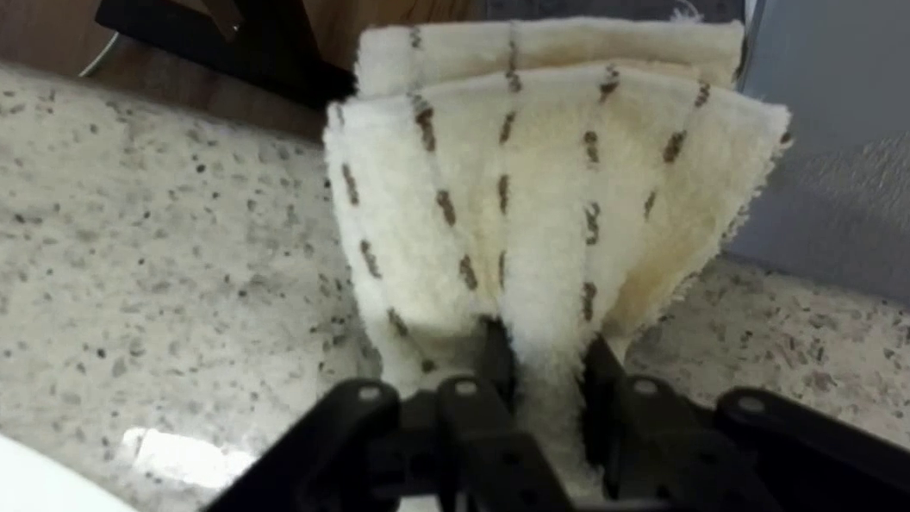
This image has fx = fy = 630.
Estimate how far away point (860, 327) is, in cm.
19.0
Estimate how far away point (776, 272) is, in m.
0.19
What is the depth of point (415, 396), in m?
0.13
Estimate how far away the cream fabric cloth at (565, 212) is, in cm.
14.9
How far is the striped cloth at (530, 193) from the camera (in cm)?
14.8
